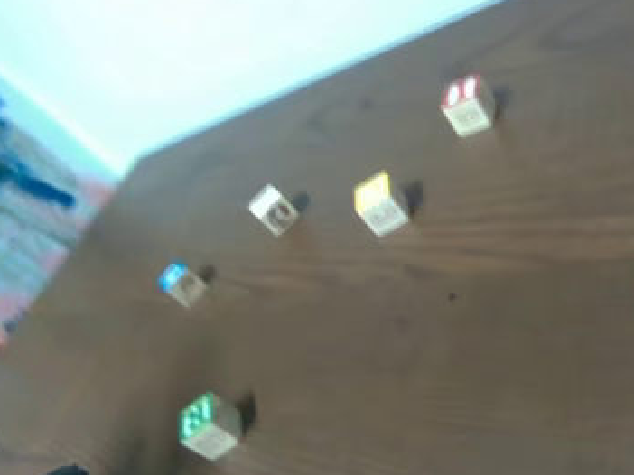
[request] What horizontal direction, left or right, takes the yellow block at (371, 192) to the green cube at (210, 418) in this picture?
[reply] Left.
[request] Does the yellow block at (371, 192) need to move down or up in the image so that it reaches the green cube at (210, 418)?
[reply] Down.
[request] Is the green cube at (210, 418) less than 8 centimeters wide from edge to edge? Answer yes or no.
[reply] Yes.
